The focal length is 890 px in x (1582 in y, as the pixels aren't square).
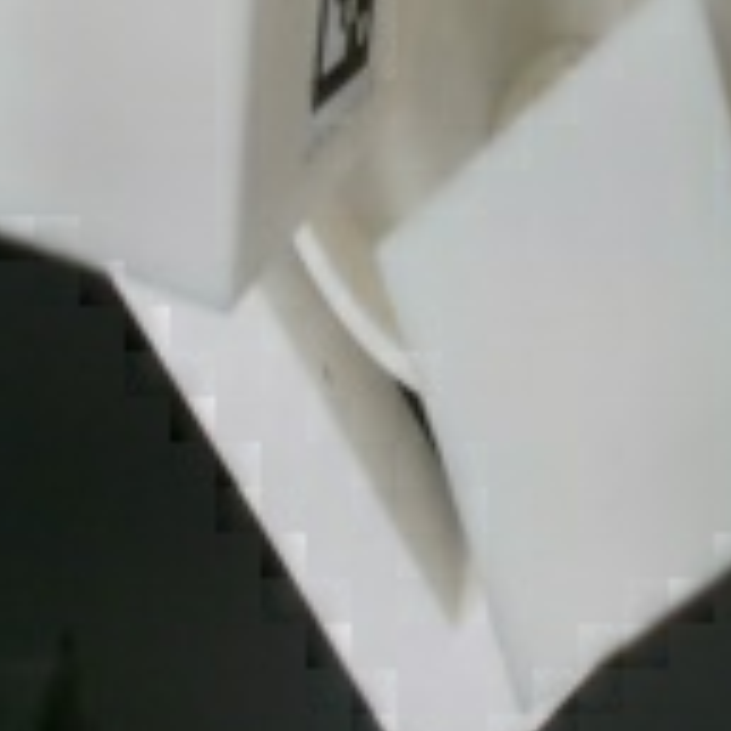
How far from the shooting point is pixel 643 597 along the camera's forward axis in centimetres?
10.0

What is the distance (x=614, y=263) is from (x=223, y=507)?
141 millimetres

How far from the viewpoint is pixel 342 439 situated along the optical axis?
0.579 ft

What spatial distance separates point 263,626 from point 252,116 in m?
0.14

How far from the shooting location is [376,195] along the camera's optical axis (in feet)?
0.59

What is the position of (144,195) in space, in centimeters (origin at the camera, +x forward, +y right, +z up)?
(9.9, -2.4, 1.1)

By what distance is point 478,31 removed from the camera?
173mm

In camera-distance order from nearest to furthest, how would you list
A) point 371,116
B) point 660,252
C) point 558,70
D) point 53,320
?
1. point 660,252
2. point 371,116
3. point 558,70
4. point 53,320

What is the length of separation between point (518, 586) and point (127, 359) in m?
0.13

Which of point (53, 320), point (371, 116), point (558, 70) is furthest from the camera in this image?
point (53, 320)

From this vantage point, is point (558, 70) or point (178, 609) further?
point (178, 609)

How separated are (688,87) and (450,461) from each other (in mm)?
33

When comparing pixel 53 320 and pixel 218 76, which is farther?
pixel 53 320

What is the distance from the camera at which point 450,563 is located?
0.19 metres

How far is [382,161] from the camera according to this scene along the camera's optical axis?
180 millimetres

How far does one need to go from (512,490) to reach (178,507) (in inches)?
5.30

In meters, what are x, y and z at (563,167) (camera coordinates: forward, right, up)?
(0.089, 0.020, 0.011)

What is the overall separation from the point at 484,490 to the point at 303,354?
8.1 centimetres

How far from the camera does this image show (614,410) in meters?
0.10

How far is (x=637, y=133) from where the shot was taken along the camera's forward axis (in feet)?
0.29

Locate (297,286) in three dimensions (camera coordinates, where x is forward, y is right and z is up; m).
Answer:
(0.183, -0.014, 0.009)

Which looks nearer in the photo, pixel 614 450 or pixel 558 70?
pixel 614 450

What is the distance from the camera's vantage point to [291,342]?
0.17m
